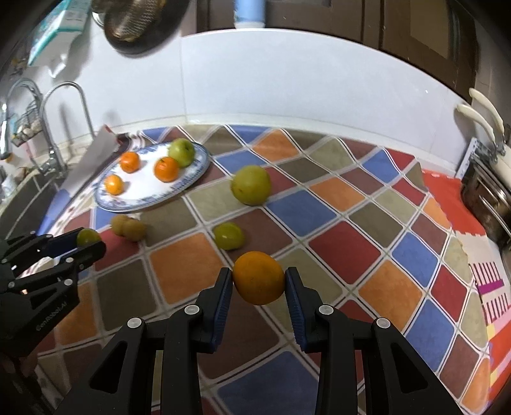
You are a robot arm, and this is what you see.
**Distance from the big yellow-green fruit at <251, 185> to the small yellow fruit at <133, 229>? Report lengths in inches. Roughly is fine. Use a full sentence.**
The Euclidean distance from the small yellow fruit at <133, 229> to the big yellow-green fruit at <251, 185> measures 6 in.

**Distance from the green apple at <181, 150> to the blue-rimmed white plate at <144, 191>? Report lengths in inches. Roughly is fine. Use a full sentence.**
The Euclidean distance from the blue-rimmed white plate at <144, 191> to the green apple at <181, 150> measures 3 in.

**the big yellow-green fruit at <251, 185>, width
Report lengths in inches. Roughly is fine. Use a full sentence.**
The big yellow-green fruit at <251, 185> has a width of 2 in.

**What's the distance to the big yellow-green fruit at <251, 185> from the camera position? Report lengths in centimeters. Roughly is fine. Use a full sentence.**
Relative to the camera, the big yellow-green fruit at <251, 185> sits at a depth of 22 cm.

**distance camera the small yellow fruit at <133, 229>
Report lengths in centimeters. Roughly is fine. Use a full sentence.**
The small yellow fruit at <133, 229> has a depth from the camera of 19 cm.

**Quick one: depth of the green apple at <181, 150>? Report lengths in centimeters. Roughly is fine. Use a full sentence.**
The estimated depth of the green apple at <181, 150> from the camera is 29 cm.

